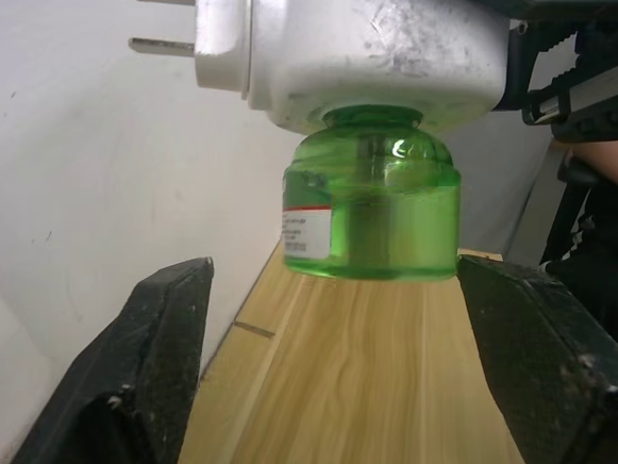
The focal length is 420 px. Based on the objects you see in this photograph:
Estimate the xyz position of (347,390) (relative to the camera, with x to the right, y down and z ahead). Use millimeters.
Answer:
(34, 141, 372)

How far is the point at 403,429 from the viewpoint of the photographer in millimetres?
343

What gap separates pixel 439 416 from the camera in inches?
13.92

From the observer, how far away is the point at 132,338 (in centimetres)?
6.4

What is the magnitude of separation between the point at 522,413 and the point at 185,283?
66 mm

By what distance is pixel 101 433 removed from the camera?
0.184 feet

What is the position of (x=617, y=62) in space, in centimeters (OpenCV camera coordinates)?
(7.7, -4.3, 10.5)

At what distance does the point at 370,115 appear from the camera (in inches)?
3.54

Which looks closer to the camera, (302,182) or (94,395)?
(94,395)

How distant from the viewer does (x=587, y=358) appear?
6.1 cm

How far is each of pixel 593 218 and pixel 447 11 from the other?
42.95 inches

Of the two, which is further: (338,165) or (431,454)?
(431,454)

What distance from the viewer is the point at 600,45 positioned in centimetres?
10.9

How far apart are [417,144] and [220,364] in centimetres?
34.3

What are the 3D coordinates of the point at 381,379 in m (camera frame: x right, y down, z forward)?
(0.067, 0.136, 0.385)

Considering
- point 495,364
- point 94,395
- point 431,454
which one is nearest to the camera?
point 94,395

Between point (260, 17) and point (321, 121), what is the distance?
0.029 meters

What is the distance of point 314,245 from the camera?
9.6 cm

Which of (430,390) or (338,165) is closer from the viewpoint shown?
(338,165)

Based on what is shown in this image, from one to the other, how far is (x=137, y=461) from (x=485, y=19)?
0.096 m

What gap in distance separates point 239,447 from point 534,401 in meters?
0.300

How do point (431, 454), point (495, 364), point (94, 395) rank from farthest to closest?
1. point (431, 454)
2. point (495, 364)
3. point (94, 395)

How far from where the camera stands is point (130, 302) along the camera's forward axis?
0.242 ft
